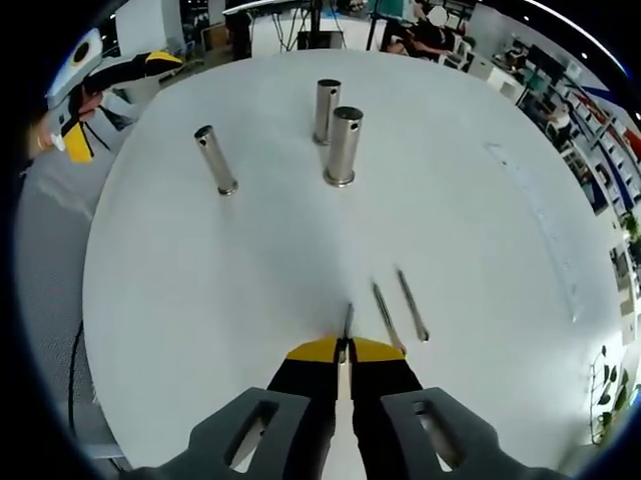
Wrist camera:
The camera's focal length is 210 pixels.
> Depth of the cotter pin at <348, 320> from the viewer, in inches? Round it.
5 inches.
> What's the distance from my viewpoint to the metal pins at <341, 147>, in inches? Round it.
6 inches.
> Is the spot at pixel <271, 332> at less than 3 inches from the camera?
No.
